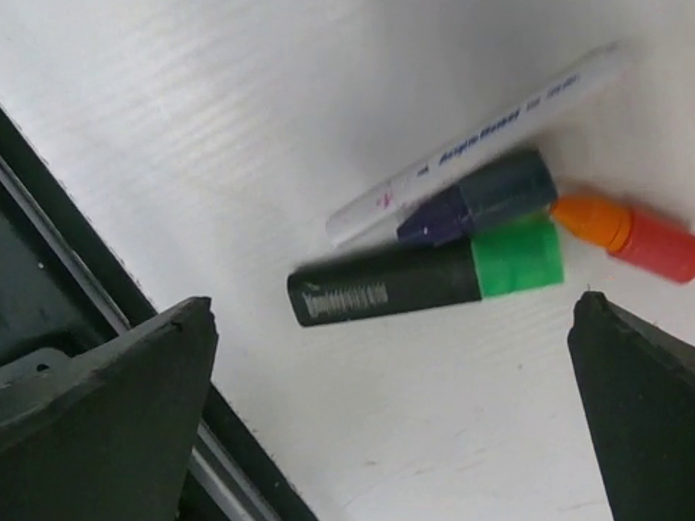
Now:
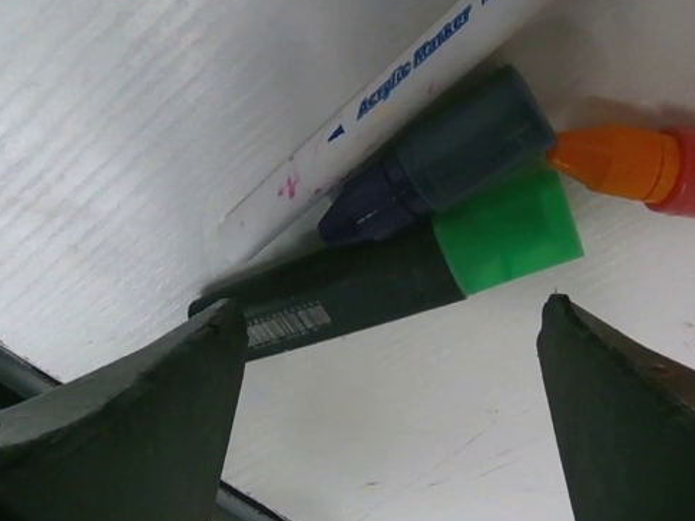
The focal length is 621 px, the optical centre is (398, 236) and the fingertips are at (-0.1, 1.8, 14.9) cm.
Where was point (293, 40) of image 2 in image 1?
[403, 110]
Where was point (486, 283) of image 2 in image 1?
[497, 291]
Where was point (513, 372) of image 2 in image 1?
[501, 375]
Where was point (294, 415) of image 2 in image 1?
[331, 384]
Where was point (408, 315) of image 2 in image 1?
[441, 305]
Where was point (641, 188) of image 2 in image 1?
[605, 239]
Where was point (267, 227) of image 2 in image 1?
[362, 225]
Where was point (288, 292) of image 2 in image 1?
[363, 272]
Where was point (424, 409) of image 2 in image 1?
[429, 397]
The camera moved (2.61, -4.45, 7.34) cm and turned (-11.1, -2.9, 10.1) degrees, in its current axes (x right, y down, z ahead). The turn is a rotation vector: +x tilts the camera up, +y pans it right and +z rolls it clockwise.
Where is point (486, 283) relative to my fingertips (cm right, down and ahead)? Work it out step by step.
In image 1: (497, 291)
Lens distortion: small
With the camera's turn undone = (497, 291) rotated by (11.1, 2.9, -10.1) degrees = (528, 150)
Disparity in y = 150 - 283 = -133 px
Pixels from centre = 150 - 236 = -86 px
Depth = (focal length * move down - pixels from centre * move ahead) / disparity = (621 * (-4.45) - (-86) * 7.34) / (-133) = (-2763.45 - (-631.24)) / (-133) = -2132.21 / (-133) = 16.0 cm
Right of the camera = (x - centre x) * depth / focal length = (486 - 398) * 16.0 / 621 = 2.3 cm
Down from the camera = (y - centre y) * depth / focal length = (283 - 236) * 16.0 / 621 = 1.2 cm
From the fingertips = (right, down, depth) - fingertips = (2.3, 1.2, 16.0) - (-0.1, 1.8, 14.9) = (2.4, -0.6, 1.1) cm
Between the fingers? maybe
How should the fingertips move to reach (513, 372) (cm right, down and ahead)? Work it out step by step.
In image 1: (501, 375)
Lens distortion: small
With the camera's turn undone = (501, 375) rotated by (11.1, 2.9, -10.1) degrees = (543, 231)
Disparity in y = 231 - 372 = -141 px
Pixels from centre = 231 - 236 = -5 px
Depth = (focal length * move down - pixels from centre * move ahead) / disparity = (621 * (-4.45) - (-5) * 7.34) / (-141) = (-2763.45 - (-36.7)) / (-141) = -2726.75 / (-141) = 19.3 cm
Right of the camera = (x - centre x) * depth / focal length = (513 - 398) * 19.3 / 621 = 3.6 cm
Down from the camera = (y - centre y) * depth / focal length = (372 - 236) * 19.3 / 621 = 4.2 cm
From the fingertips = (right, down, depth) - fingertips = (3.6, 4.2, 19.3) - (-0.1, 1.8, 14.9) = (3.7, 2.4, 4.4) cm
Between the fingers? no
